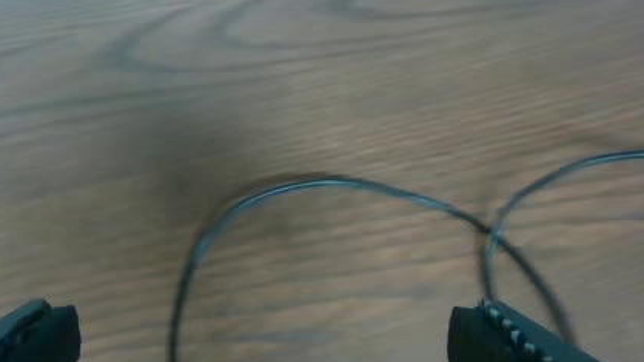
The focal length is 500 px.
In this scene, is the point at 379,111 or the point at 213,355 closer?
the point at 213,355

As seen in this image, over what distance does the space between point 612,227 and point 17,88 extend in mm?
461

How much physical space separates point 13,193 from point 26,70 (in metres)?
0.113

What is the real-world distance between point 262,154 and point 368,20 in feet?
0.518

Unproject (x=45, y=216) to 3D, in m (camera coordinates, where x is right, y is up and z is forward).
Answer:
(-0.198, -0.026, 0.340)

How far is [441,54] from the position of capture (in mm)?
422

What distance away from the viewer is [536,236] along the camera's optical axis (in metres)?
0.362

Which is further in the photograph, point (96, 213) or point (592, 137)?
point (592, 137)

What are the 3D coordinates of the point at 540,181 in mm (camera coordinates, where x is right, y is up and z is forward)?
(156, 1, 379)

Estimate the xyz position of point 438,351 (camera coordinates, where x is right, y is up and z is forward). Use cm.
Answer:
(7.1, -10.6, 32.5)

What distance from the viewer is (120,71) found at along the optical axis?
39.4 cm

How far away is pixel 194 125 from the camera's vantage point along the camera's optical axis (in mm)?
378

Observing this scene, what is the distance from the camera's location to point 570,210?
372 millimetres

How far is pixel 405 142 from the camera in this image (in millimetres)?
385

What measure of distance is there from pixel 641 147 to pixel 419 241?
0.619 feet

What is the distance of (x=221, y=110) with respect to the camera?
1.266ft

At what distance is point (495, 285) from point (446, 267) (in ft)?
0.108

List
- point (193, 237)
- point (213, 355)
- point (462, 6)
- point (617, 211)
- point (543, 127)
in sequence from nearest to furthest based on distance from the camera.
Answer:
point (213, 355) → point (193, 237) → point (617, 211) → point (543, 127) → point (462, 6)

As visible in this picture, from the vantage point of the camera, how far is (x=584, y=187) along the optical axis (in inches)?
14.95

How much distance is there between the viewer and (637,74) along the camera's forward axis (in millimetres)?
426

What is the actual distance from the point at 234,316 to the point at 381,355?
0.095 m

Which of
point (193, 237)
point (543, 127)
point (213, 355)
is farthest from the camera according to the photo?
point (543, 127)
